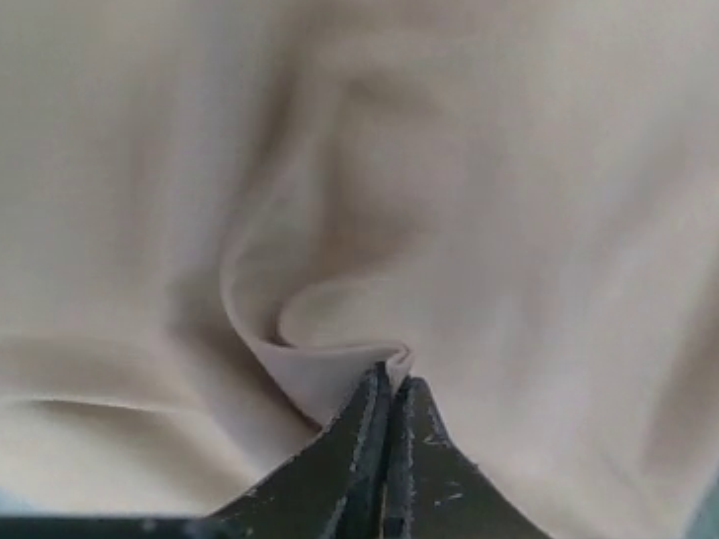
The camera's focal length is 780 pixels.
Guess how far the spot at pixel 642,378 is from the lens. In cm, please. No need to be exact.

Around 21 cm

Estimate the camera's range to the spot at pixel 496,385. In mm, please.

Around 203 mm

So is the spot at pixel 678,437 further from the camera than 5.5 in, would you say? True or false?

True

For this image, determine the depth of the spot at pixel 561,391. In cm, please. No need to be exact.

Around 21 cm

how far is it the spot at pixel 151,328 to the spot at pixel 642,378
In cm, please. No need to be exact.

Around 13 cm

